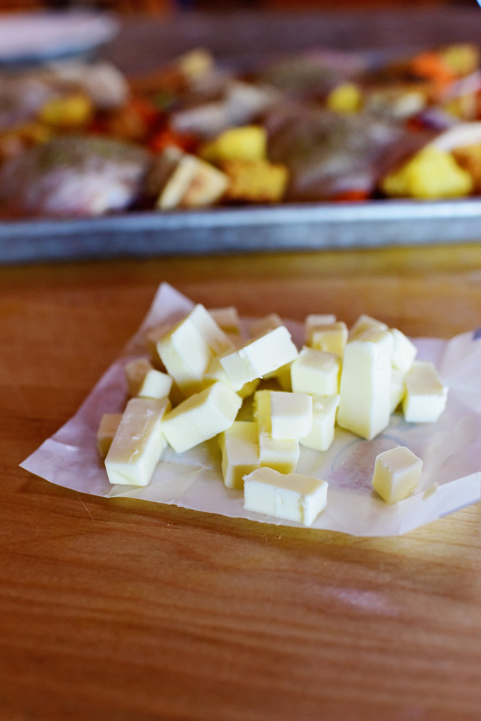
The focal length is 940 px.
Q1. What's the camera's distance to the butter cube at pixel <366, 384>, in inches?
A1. That's 12 in.

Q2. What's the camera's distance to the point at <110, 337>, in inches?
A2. That's 16 in.

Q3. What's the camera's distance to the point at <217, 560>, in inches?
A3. That's 11 in.

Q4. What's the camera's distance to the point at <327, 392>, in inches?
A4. That's 12 in.

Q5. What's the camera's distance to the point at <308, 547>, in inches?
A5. That's 11 in.

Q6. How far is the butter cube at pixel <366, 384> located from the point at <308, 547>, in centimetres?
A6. Looks like 6 cm.

